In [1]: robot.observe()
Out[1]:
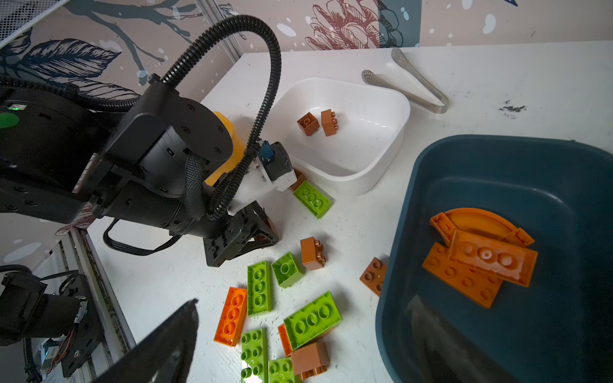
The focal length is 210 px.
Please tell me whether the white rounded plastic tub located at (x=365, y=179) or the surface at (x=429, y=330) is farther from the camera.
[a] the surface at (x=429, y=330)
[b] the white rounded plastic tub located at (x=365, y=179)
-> [b] the white rounded plastic tub located at (x=365, y=179)
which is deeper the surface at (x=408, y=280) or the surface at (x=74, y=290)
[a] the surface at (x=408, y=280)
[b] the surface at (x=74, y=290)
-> [b] the surface at (x=74, y=290)
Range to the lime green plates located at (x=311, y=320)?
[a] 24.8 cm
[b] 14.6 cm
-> [a] 24.8 cm
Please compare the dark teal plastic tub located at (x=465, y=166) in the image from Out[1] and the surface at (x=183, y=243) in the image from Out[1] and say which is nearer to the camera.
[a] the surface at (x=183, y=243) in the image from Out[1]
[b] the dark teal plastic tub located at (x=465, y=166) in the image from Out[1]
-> [b] the dark teal plastic tub located at (x=465, y=166) in the image from Out[1]
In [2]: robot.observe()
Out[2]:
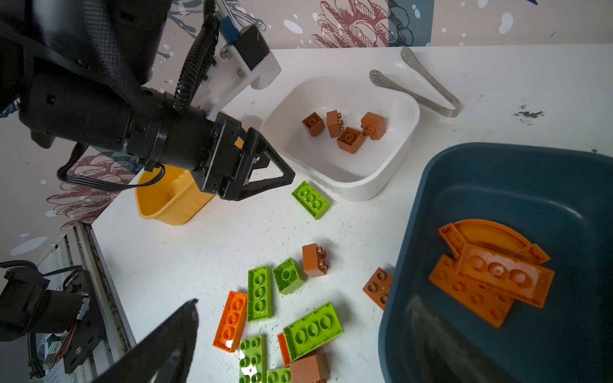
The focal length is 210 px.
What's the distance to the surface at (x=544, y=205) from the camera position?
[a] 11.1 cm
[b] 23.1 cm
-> [b] 23.1 cm
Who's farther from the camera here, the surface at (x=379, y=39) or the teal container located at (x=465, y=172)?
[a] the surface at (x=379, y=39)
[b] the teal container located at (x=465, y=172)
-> [a] the surface at (x=379, y=39)
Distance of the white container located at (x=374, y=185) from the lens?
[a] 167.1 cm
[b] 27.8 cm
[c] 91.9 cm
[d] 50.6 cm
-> [b] 27.8 cm
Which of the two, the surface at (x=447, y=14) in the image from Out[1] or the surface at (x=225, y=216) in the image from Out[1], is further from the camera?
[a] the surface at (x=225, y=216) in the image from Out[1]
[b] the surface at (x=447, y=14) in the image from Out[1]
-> [b] the surface at (x=447, y=14) in the image from Out[1]
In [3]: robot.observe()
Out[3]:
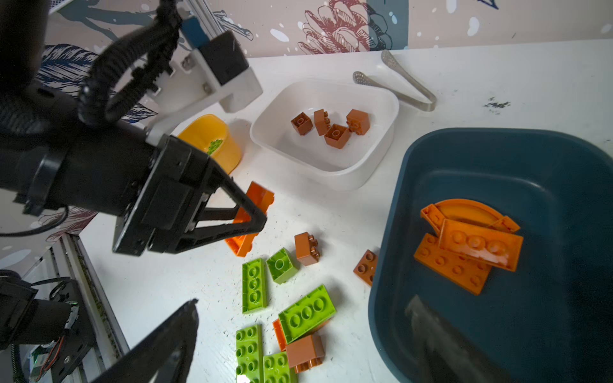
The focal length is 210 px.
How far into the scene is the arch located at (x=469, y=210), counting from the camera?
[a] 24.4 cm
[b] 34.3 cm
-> [a] 24.4 cm
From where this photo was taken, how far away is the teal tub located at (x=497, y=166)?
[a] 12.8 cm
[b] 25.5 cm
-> [b] 25.5 cm
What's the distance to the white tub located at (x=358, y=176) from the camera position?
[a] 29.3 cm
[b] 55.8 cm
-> [a] 29.3 cm
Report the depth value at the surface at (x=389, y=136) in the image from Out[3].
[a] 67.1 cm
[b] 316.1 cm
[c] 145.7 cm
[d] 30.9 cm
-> [d] 30.9 cm
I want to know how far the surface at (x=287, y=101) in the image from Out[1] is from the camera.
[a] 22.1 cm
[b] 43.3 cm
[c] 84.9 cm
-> [b] 43.3 cm
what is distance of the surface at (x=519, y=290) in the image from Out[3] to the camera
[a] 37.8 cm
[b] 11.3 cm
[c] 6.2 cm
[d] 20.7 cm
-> [d] 20.7 cm
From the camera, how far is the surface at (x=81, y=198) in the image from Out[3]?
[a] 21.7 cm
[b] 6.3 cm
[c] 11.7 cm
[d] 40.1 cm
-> [c] 11.7 cm
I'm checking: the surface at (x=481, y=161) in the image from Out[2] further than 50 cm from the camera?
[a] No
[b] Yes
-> [a] No
